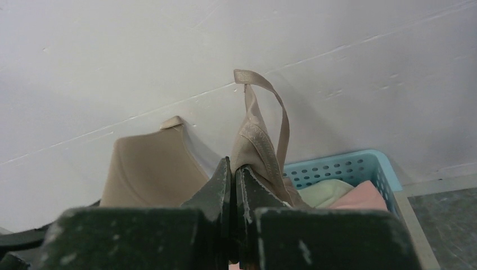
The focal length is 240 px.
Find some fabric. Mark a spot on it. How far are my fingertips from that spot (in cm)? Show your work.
Where the fingertips would meet: pixel (234, 163), depth ≈ 15.0 cm
Fabric: pixel (325, 192), depth ≈ 33.2 cm
Ahead = object depth − fingertip depth = 33.2 − 15.0 = 18.2 cm
Right of the fingertips ≈ 12.2 cm
Down from the fingertips ≈ 6.1 cm
Total distance = √(ahead² + right² + down²) = √(18.2² + 12.2² + 6.1²) = 22.7 cm
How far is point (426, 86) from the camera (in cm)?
25.5
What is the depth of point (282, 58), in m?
0.245
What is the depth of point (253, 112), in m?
0.146
